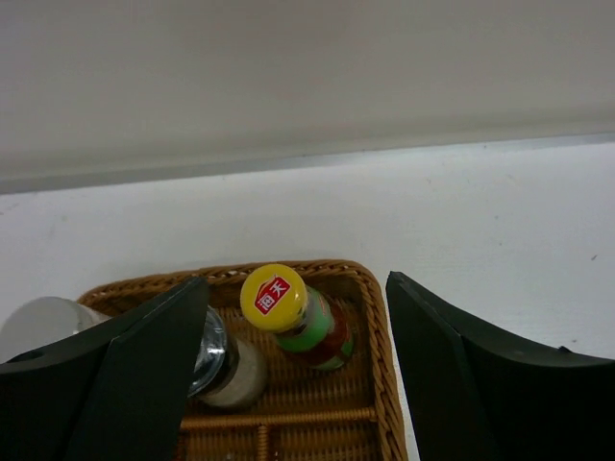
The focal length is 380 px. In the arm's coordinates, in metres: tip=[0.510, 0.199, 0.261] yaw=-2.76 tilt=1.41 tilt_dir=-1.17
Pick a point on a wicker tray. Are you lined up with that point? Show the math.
Wicker tray: at (312, 415)
Spot straight below the gripper: (326, 349)
Offset right in the image ≈ -0.020 m
Offset up in the image ≈ -0.033 m
Image right, in the arm's axes = (cos(yaw), sin(yaw)) = (cos(-2.76), sin(-2.76)) = (-0.928, -0.372)
Image up, in the arm's axes = (-sin(yaw), cos(yaw)) = (0.372, -0.928)
Move = offset right × image right + offset up × image up = -0.020 × (-0.928, -0.372) + (-0.033) × (0.372, -0.928) = (0.006, 0.038) m
New position = tip + move = (0.510, 0.199) + (0.006, 0.038) = (0.516, 0.237) m
Length of the move = √(0.006² + 0.038²) = 0.038 m
Lined up (within 0.02 m)? 0.038 ≥ 0.02, so no
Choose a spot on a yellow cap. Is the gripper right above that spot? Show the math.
Yellow cap: at (274, 292)
Spot straight below the gripper: (326, 349)
Offset right in the image ≈ -0.017 m
Offset up in the image ≈ 0.010 m
Image right, in the arm's axes = (cos(yaw), sin(yaw)) = (cos(-2.76), sin(-2.76)) = (-0.928, -0.372)
Image up, in the arm's axes = (-sin(yaw), cos(yaw)) = (0.372, -0.928)
Move = offset right × image right + offset up × image up = -0.017 × (-0.928, -0.372) + 0.010 × (0.372, -0.928) = (0.019, -0.003) m
New position = tip + move = (0.510, 0.199) + (0.019, -0.003) = (0.529, 0.196) m
Length of the move = √(0.019² + (-0.003)²) = 0.019 m
Lined up (within 0.02 m)? 0.019 < 0.02, so yes
